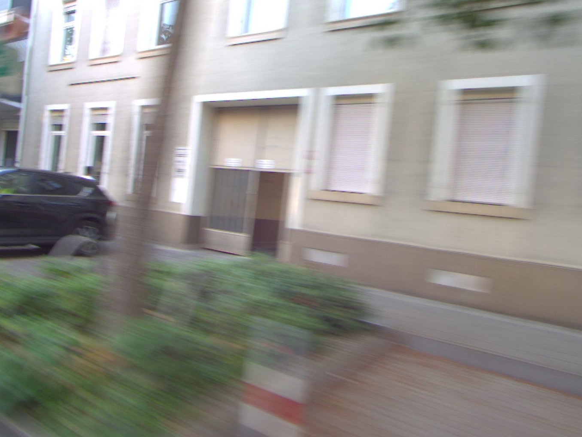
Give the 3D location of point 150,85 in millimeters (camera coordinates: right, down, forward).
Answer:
(-1012, -922, 3056)

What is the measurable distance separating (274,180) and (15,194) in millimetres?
7423

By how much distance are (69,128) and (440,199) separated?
12.0 meters

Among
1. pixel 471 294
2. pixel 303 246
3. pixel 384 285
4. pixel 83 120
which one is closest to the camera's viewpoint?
pixel 471 294

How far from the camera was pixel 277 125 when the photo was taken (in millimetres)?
10306

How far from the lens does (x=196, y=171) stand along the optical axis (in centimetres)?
1097

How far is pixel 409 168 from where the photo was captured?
7.92 metres

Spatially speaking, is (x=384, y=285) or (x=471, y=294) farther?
(x=384, y=285)

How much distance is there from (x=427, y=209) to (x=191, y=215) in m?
6.04

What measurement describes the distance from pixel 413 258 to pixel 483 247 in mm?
1190

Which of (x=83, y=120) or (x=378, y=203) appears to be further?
(x=83, y=120)

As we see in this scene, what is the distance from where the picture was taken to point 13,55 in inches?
142

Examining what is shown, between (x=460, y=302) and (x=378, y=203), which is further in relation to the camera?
(x=378, y=203)

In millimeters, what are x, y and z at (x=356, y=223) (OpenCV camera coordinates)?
(1305, 102, 8427)

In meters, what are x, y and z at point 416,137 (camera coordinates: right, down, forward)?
(2.33, -1.45, 7.88)

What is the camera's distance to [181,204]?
10932mm

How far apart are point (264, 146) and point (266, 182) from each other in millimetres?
3200

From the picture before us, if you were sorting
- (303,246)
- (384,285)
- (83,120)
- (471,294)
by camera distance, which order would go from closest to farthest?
1. (471,294)
2. (384,285)
3. (303,246)
4. (83,120)

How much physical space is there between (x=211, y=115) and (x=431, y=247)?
6.65 m

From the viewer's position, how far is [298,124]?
10.00 m

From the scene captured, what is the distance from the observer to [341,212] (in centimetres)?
861

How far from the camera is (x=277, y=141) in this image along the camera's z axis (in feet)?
33.8

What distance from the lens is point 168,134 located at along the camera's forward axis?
10.0 ft
